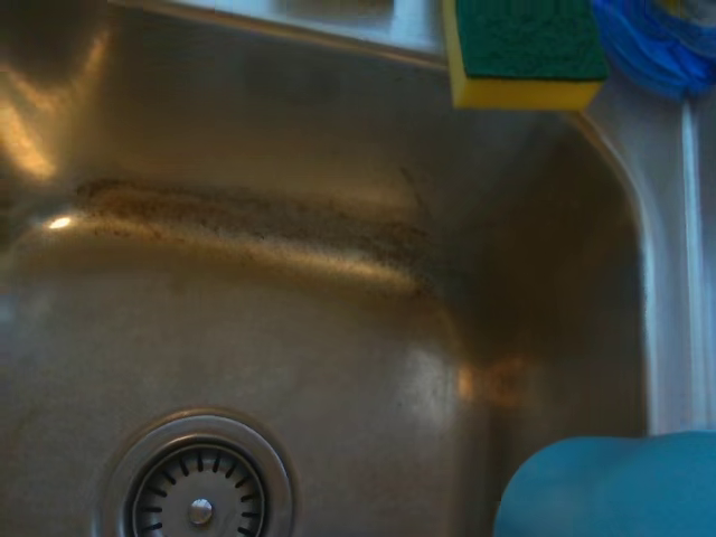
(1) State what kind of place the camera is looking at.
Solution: It is looking down into a stainless steel sink.
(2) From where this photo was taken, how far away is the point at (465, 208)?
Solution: The depth is 0.390 m.
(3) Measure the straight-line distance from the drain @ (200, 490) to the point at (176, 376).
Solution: I get 0.072 m.
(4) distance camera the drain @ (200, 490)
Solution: Approximately 0.411 m.
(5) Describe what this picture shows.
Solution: A metal sink with brownish stains and a round drain strainer is seen from above, with a yellow and green sponge and something blue at its top edge and a smooth light-blue object at the lower right.
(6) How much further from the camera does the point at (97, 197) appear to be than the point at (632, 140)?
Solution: 0.138 m, approximately.
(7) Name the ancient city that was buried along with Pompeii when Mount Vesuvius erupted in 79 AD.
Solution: Herculaneum was also buried by that eruption.
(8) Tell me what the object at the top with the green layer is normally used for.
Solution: It is a sponge, normally used for scrubbing and washing dishes.
